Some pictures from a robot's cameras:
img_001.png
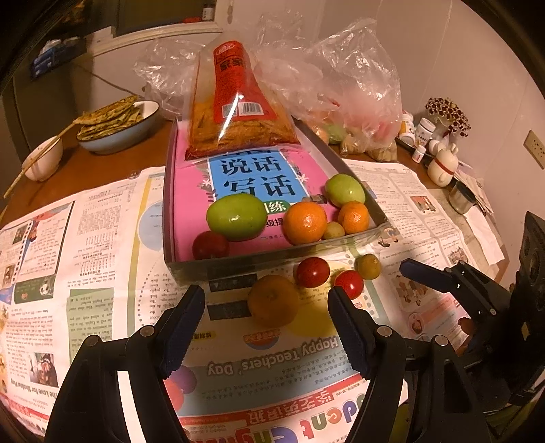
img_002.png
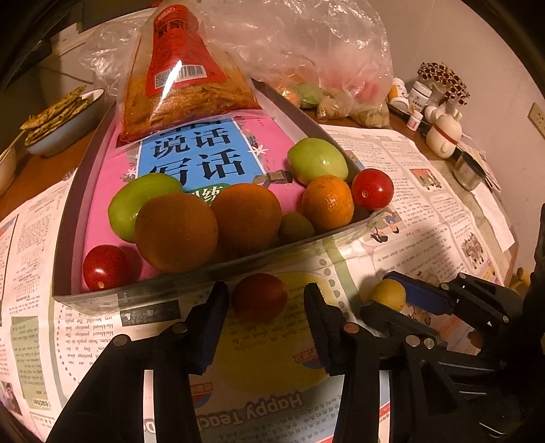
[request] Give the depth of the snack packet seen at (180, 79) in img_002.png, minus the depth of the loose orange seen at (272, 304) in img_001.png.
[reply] 26mm.
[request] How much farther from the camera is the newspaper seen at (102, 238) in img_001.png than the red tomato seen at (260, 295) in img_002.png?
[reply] 81mm.
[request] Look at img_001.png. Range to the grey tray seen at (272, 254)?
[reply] 169mm.
